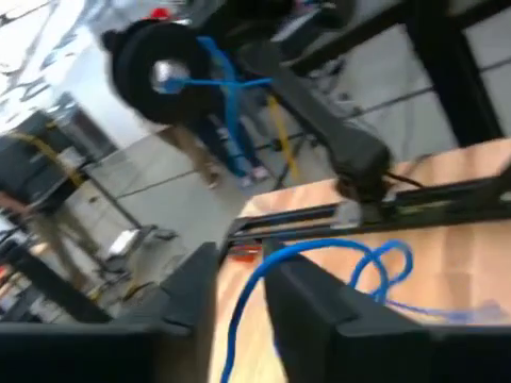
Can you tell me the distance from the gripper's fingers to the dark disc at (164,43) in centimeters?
About 19.5 cm
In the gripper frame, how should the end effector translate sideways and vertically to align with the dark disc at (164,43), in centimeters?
Left 4.6 cm and up 7.4 cm
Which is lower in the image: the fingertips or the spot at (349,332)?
The spot at (349,332)
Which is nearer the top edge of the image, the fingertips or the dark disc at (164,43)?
The dark disc at (164,43)
